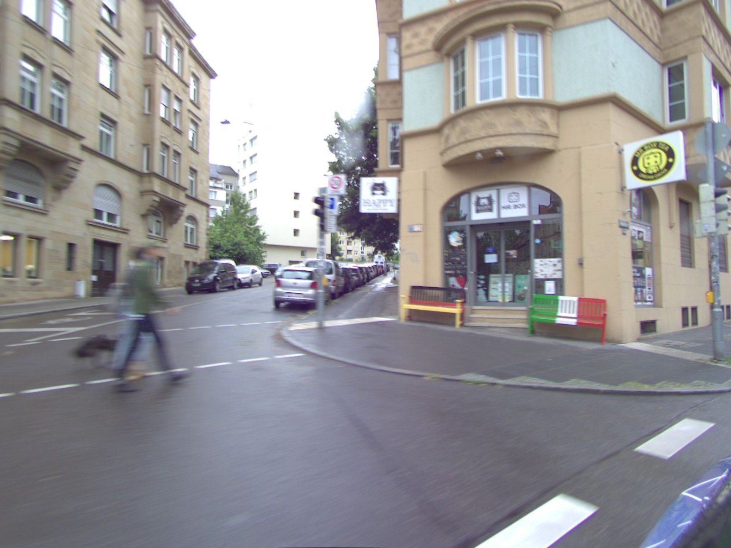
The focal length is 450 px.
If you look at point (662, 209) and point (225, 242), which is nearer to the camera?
point (662, 209)

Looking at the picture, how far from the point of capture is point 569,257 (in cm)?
1103

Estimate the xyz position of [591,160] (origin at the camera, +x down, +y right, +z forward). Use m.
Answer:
(-2.50, 5.13, 10.74)

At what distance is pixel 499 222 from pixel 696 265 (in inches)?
268

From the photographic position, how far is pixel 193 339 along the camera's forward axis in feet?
28.4

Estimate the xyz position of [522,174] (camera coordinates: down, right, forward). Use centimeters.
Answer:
(-238, 387, 1153)

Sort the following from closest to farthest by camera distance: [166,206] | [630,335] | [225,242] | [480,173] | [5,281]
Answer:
[630,335]
[480,173]
[5,281]
[166,206]
[225,242]

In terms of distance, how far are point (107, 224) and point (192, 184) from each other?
36.0ft

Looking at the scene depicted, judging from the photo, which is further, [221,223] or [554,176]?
[221,223]

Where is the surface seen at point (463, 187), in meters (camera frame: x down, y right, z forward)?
(-2.20, 2.56, 12.15)

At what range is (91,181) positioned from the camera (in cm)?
2102

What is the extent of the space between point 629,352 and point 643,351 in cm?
41

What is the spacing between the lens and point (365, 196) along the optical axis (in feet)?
43.2

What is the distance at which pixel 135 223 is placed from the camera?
81.2ft

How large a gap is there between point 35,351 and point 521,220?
36.2ft

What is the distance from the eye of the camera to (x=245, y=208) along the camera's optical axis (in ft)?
206

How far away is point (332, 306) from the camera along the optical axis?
51.7 feet

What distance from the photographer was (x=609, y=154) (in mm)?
10593

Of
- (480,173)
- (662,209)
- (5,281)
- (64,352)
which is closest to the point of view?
(64,352)

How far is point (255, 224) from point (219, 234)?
717 inches

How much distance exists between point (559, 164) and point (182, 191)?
2384cm

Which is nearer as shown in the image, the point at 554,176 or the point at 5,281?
the point at 554,176

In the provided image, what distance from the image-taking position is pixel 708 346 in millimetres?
9913
